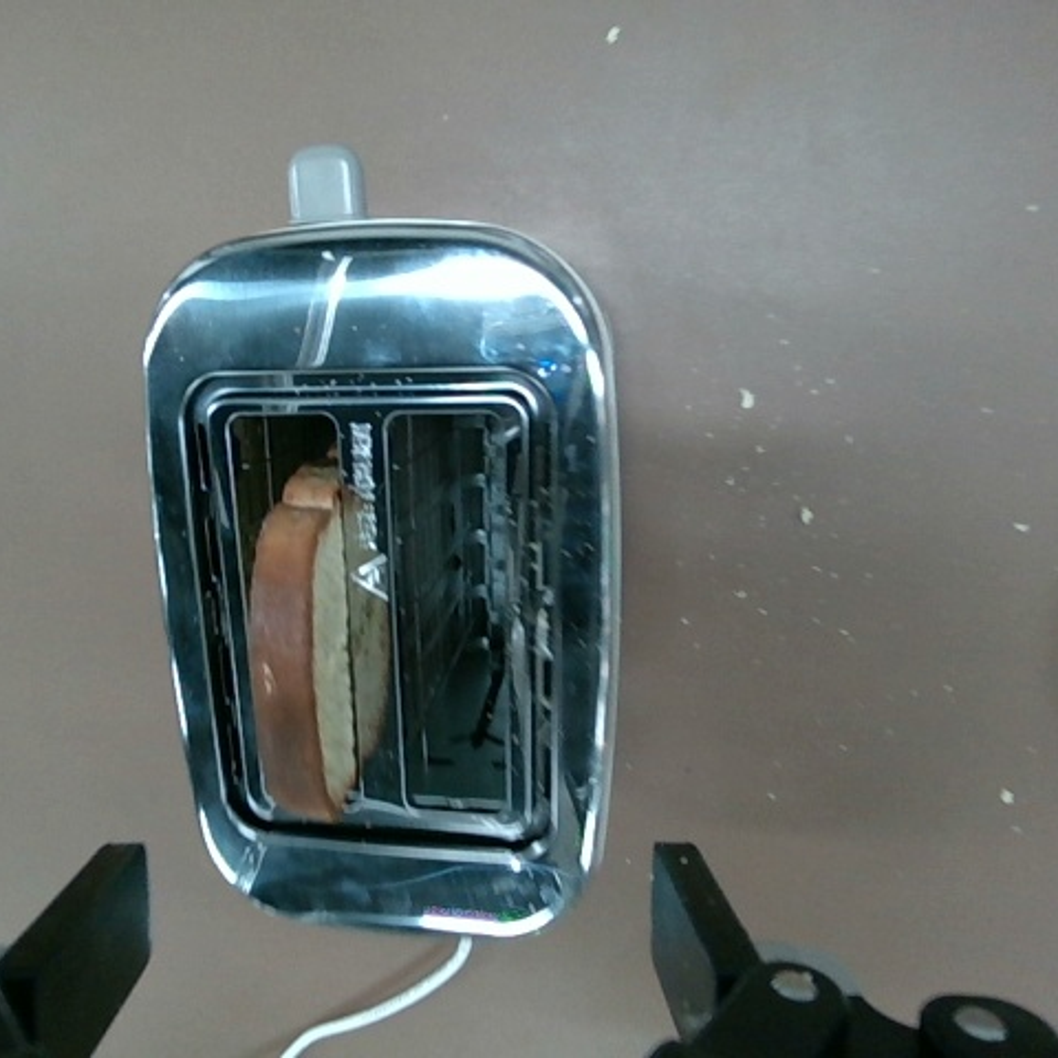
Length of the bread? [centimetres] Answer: 11.1 cm end to end.
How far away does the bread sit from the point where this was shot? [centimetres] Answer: It's roughly 24.4 cm from the lens.
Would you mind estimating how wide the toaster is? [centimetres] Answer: Looks like 15.1 cm.
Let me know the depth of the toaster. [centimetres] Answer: Close to 25.9 cm.
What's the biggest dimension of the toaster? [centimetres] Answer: around 24.2 cm
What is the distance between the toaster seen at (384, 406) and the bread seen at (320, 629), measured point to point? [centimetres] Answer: 7.0 cm or so.
